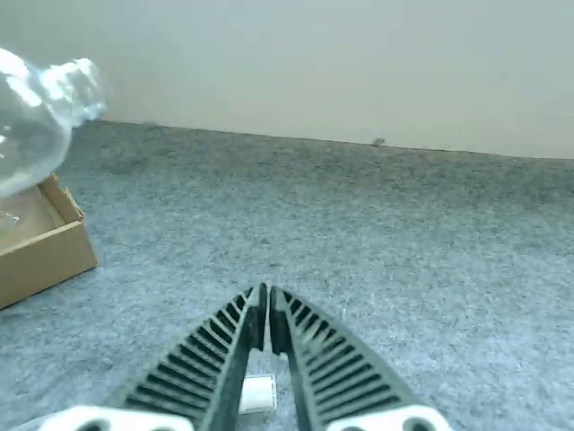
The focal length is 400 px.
The vector from the pale wall located at 359,63 to the point at 272,400 has a length of 31.2 cm.
Along the camera's viewing axis, the pale wall located at 359,63 is 39.0 cm out.
In camera coordinates, the point at 120,299 has a depth of 26.6 cm.
Along the camera's viewing axis, the point at 272,400 is 20.0 cm out.
The distance between the camera and the point at 355,400 comes out to 8.3 cm.
The distance between the lens and the point at 300,161 is 40.6 cm.
